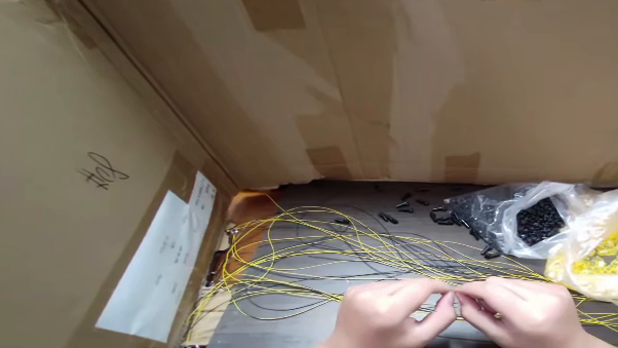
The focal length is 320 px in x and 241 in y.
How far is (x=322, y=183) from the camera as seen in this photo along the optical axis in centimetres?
62.4

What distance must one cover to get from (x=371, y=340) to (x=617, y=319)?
276 millimetres

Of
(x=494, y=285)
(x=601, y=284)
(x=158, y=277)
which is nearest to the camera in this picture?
(x=494, y=285)

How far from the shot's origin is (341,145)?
0.54 m

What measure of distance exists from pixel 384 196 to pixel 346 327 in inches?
13.06

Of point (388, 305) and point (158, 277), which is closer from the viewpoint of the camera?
point (388, 305)

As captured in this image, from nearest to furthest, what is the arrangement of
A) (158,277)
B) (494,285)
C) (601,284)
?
(494,285) → (601,284) → (158,277)

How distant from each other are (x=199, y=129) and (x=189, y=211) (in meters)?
0.16

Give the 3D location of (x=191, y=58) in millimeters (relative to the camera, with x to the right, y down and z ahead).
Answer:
(-113, -156, 472)

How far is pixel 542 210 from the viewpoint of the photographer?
40.8 cm

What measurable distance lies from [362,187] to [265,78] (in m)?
0.24

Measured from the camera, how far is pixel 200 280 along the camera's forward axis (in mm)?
463

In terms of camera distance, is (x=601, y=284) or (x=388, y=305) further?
(x=601, y=284)

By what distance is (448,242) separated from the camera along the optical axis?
0.41m

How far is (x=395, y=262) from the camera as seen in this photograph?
0.40 metres

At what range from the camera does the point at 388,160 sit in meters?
0.54

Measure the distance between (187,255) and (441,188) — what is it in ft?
1.28

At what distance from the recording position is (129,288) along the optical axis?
35.8cm

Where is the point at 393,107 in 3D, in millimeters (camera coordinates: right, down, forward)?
(112, -117, 459)

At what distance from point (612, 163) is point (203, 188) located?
61.3 centimetres

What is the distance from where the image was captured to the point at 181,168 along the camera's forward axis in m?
0.51

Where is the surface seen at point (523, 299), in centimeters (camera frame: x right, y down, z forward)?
(15.5, 11.9, 19.1)
